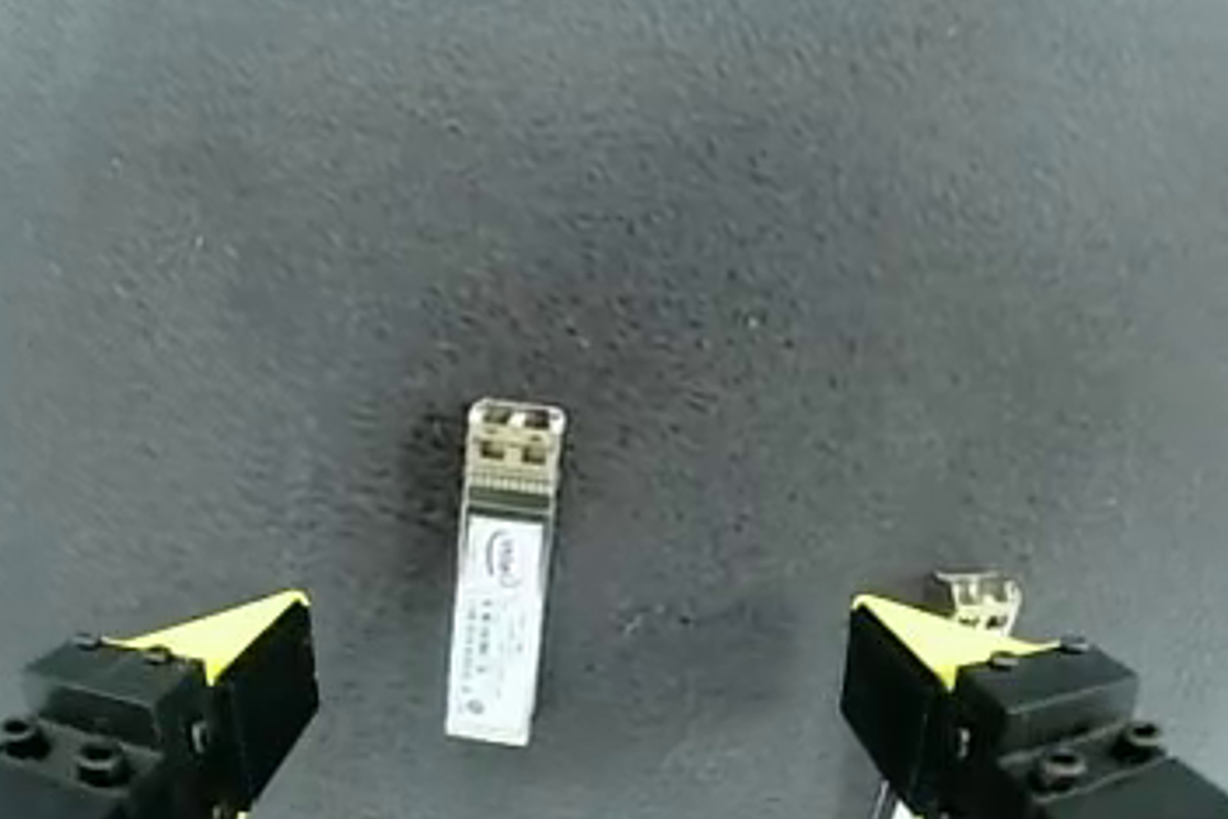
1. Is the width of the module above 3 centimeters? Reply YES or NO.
NO
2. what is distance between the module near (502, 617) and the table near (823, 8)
12 centimeters
